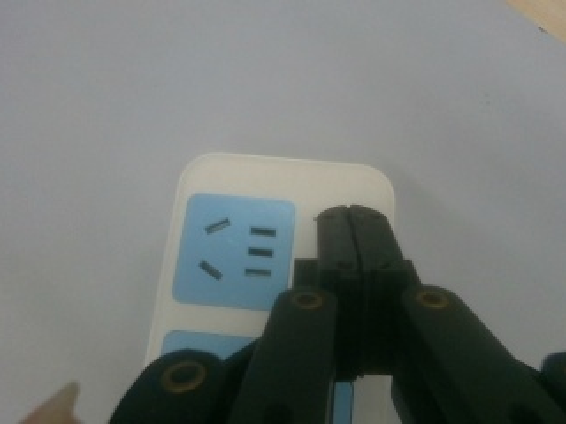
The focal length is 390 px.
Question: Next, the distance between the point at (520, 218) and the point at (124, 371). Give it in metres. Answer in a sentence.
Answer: Measured in 3D, the distance from the point at (520, 218) to the point at (124, 371) is 0.162 metres.

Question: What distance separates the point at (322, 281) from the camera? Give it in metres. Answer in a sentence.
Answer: From the viewpoint of this photo, the point at (322, 281) is 0.081 metres away.

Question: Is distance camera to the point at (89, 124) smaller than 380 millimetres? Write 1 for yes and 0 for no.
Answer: 1

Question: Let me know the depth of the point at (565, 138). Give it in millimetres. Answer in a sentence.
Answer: The camera is separated from the point at (565, 138) by 152 millimetres.

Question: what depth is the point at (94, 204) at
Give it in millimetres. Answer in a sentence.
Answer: In this image, the depth of the point at (94, 204) is roughly 161 millimetres.

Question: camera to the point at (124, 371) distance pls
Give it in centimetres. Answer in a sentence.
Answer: The point at (124, 371) sits 14.4 centimetres from the camera.

